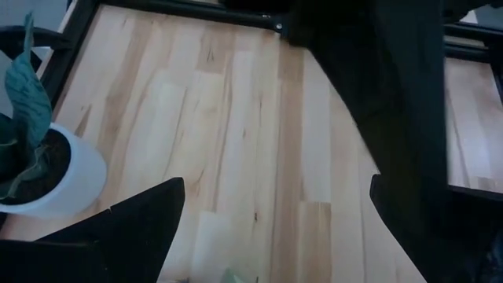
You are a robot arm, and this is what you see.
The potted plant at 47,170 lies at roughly 25.7 centimeters from the camera.
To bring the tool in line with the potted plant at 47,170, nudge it left.
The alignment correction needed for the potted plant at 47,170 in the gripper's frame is 22.1 centimeters to the left and 5.8 centimeters down.
